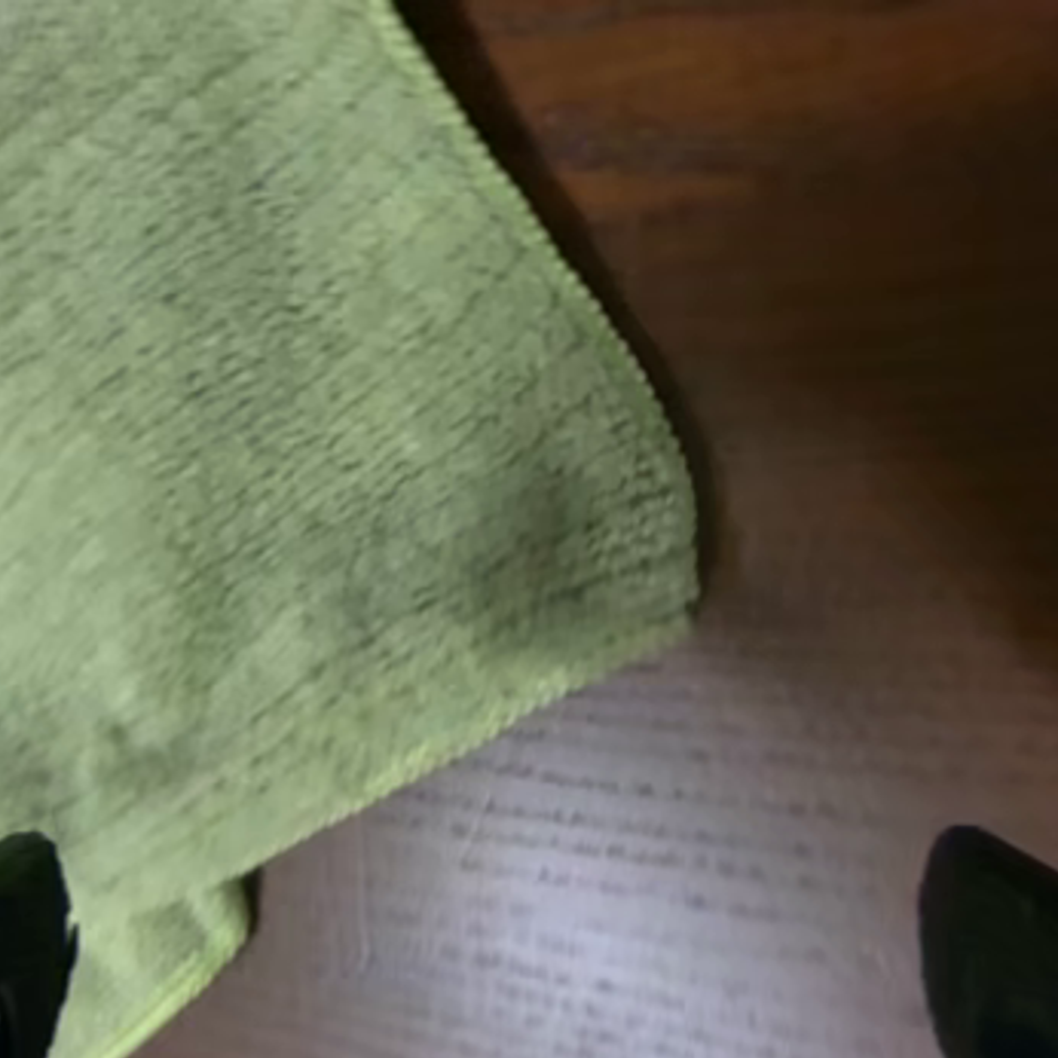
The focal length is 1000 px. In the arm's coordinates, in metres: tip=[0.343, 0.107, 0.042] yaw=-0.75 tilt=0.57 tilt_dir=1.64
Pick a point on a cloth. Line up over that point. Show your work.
Cloth: pixel (172, 499)
Going straight down, the gripper lands at: (636, 772)
Error right in the image ≈ -0.076 m
Error up in the image ≈ 0.039 m
Image right, in the arm's axes = (cos(yaw), sin(yaw)) = (cos(-0.75), sin(-0.75)) = (0.732, -0.682)
Image up, in the arm's axes = (-sin(yaw), cos(yaw)) = (0.682, 0.732)
Move = error right × image right + error up × image up = -0.076 × (0.732, -0.682) + 0.039 × (0.682, 0.732) = (-0.029, 0.080) m
New position = tip + move = (0.343, 0.107) + (-0.029, 0.080) = (0.314, 0.187) m
Length of the move = √((-0.029)² + 0.080²) = 0.085 m
Lined up before the move (within 0.02 m)? 0.085 ≥ 0.02, so no
